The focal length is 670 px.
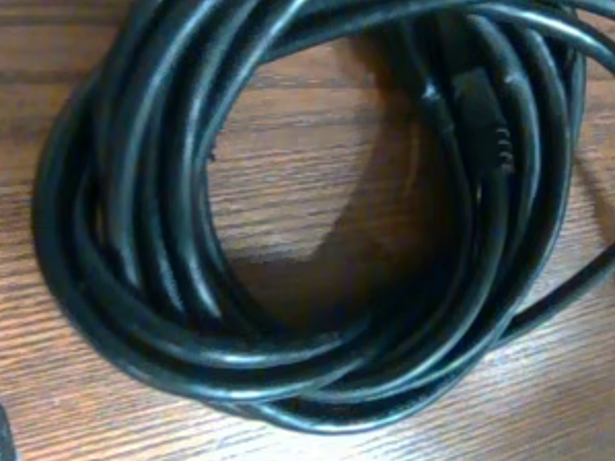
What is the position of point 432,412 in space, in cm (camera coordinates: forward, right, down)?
(17.9, 3.4, 4.9)

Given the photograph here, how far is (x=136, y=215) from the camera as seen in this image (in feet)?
0.392

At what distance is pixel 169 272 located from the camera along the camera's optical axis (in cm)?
12.3

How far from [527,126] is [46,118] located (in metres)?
0.103

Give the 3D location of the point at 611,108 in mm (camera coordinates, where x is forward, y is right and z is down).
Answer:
(199, 93, -37)

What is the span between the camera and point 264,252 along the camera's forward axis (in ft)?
0.505

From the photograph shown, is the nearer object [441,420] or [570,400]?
[441,420]

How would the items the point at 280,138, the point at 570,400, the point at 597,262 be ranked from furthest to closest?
1. the point at 570,400
2. the point at 597,262
3. the point at 280,138

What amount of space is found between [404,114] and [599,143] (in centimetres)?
7.1

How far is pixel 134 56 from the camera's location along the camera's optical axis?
0.114m

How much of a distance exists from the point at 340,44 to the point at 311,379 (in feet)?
0.257

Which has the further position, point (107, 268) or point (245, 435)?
point (245, 435)

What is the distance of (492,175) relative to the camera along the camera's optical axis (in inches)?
6.00

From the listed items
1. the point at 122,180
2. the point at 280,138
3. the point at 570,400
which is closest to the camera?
the point at 122,180

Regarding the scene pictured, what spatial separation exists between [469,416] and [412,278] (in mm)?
46

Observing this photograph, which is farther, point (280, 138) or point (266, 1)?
point (280, 138)

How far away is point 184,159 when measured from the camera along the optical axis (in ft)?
0.385

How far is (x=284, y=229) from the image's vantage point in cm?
15.6

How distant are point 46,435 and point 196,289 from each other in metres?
0.046

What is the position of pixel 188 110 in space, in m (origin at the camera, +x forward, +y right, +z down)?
(0.115, -0.020, -0.021)

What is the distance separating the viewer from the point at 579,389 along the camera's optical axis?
0.203 metres

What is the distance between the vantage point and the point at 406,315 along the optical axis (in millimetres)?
155

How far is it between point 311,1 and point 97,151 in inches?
1.83
